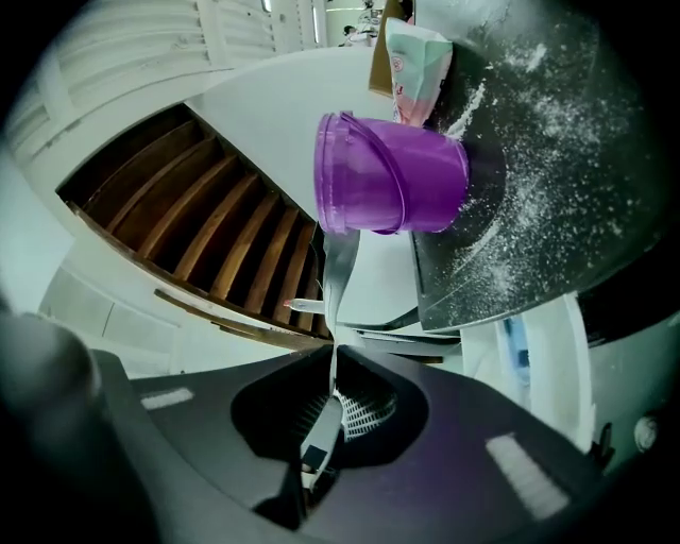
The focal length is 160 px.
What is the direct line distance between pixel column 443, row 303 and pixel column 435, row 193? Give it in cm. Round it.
Close to 13 cm.
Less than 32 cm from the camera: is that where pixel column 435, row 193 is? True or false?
true
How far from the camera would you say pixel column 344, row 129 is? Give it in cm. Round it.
The camera is 12 cm from pixel column 344, row 129.
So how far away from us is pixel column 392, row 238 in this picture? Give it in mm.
Its depth is about 482 mm.
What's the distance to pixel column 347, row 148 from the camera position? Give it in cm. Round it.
Estimated at 13 cm.
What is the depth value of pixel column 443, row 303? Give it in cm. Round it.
Roughly 17 cm from the viewpoint.
